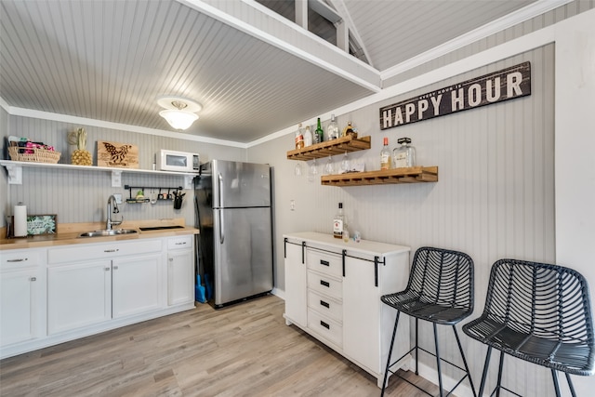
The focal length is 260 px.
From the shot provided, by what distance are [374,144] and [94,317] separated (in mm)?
3135

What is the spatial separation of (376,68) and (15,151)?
3410 millimetres

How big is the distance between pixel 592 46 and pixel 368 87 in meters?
1.25

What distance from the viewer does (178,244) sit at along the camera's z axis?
3.04m

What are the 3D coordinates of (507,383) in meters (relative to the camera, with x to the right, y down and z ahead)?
(1.25, 1.10, 1.55)

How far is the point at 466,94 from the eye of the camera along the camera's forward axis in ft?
5.66

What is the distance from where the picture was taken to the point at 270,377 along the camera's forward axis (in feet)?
6.39

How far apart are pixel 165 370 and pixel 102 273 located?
1202 mm

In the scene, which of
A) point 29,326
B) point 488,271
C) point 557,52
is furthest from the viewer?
point 29,326

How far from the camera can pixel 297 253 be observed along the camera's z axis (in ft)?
8.47

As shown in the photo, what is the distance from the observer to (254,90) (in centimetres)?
227

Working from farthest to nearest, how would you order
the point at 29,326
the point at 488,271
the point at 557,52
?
the point at 29,326 > the point at 488,271 > the point at 557,52

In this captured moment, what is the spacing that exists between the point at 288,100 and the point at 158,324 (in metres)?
2.68

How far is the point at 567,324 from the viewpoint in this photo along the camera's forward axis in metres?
1.32

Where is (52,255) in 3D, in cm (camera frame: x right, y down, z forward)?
(-221, 51, 235)

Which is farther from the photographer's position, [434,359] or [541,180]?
[434,359]

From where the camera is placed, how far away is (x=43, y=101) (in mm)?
2516

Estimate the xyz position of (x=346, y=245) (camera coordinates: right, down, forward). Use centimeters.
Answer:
(40, 38, 211)

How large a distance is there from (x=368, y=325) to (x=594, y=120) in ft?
5.62

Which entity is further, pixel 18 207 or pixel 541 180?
pixel 18 207

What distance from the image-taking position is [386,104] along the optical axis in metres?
2.23

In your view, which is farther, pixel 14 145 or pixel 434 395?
pixel 14 145

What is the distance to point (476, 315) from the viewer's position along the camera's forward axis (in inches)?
67.0
